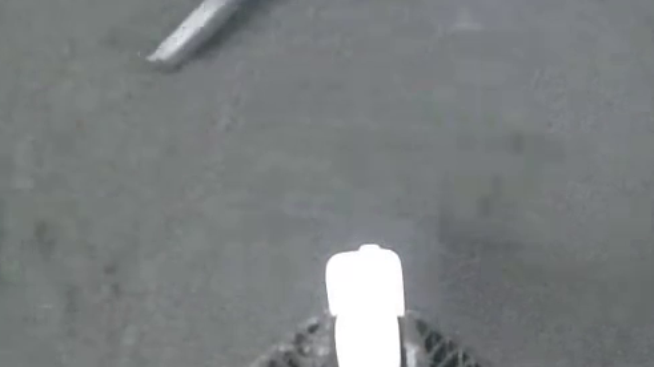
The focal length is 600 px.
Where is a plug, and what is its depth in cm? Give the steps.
Pixel: (366, 327)
Edges: (336, 346), (399, 339)
Apparent span = √((399 - 336)² + (346 - 339)²) = 63 px
Physical span ≈ 1.3 cm
Depth = focal length · physical span / apparent span = 600 · 1.3 / 63 = 12.4 cm
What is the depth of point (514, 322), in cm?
16.5
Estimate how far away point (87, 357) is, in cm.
15.5
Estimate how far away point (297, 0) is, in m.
0.145
